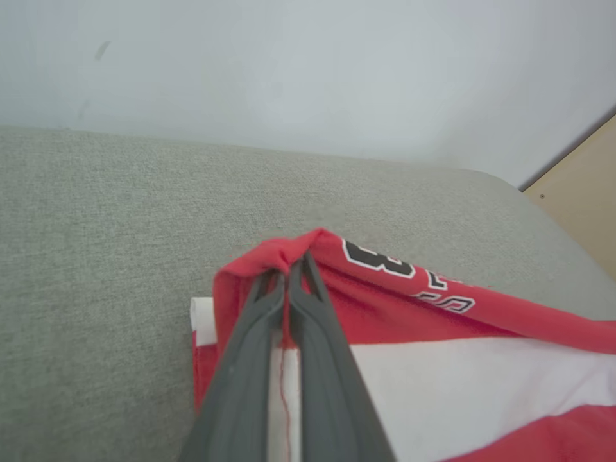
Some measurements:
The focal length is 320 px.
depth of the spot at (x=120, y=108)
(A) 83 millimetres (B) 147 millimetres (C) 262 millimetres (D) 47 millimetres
C
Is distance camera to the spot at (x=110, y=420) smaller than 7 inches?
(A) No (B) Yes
B
